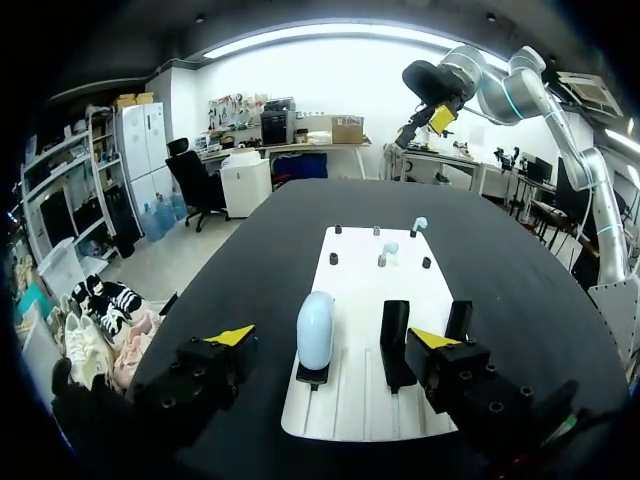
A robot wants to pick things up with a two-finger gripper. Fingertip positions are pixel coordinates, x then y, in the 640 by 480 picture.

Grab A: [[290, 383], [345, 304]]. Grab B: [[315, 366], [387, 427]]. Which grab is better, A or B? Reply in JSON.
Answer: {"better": "A", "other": "finger_hits_object"}

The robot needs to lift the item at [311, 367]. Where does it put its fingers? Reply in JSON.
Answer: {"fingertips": [[288, 340], [349, 346]]}

